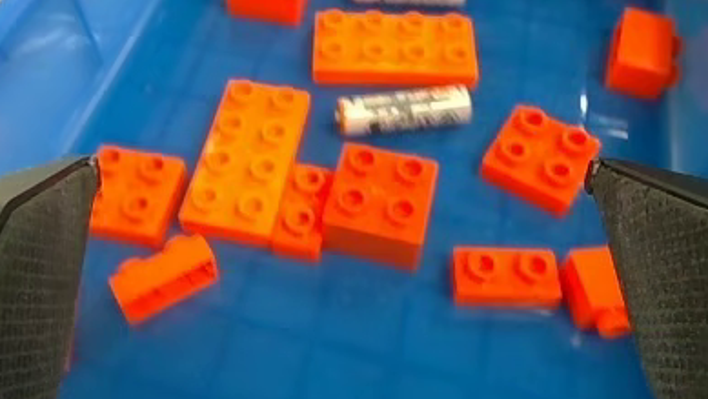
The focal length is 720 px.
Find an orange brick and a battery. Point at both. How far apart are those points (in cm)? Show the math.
Orange brick: pixel (232, 201), depth ≈ 22.7 cm
Battery: pixel (430, 106), depth ≈ 24.6 cm
Gap in the image plane ≈ 7.3 cm
Depth gap = 24.6 - 22.7 = 1.9 cm
Straight-line distance = sqrt(gap in the image plane^2 + depth gap^2) = sqrt(7.3^2 + 1.9^2) = 7.5 cm
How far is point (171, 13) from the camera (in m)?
0.293
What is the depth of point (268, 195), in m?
0.227
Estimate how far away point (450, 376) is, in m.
0.200
